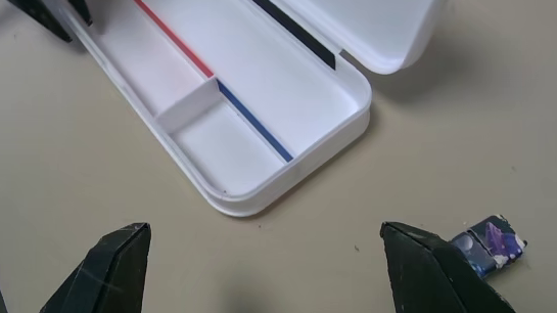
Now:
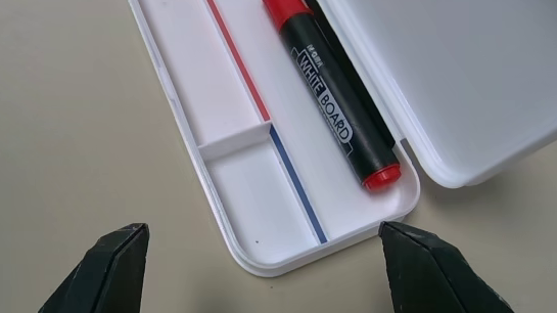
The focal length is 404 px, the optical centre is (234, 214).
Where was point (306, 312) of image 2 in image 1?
[298, 237]
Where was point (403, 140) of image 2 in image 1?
[342, 52]
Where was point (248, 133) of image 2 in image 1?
[199, 94]
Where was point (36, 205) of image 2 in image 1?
[30, 220]
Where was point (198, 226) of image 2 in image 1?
[177, 192]
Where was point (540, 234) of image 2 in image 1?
[511, 94]
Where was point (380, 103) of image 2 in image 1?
[311, 29]
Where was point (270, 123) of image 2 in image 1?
[215, 78]
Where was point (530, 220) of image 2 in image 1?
[497, 85]
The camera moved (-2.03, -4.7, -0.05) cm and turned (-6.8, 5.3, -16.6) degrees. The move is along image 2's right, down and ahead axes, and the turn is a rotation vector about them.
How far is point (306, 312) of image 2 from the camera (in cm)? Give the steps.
In image 1: (298, 237)
Lens distortion: small
With the camera's turn undone = (298, 237) rotated by (6.8, -5.3, 16.6) degrees = (258, 201)
Shift in y = 201 - 312 = -111 px
Pixels from centre = 201 - 214 = -13 px
Depth = (focal length × move down - pixels from centre × move ahead) / shift = (404 × (-4.7) - (-13) × (-0.05)) / (-111) = (-1898.8 - 0.65) / (-111) = -1899.45 / (-111) = 17.1 cm
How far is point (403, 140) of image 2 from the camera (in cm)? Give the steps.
In image 1: (342, 52)
Lens distortion: small
With the camera's turn undone = (342, 52) rotated by (6.8, -5.3, 16.6) degrees = (357, 33)
Shift in y = 33 - 140 = -107 px
Pixels from centre = 33 - 214 = -181 px
Depth = (focal length × move down - pixels from centre × move ahead) / shift = (404 × (-4.7) - (-181) × (-0.05)) / (-107) = (-1898.8 - 9.05) / (-107) = -1907.85 / (-107) = 17.8 cm
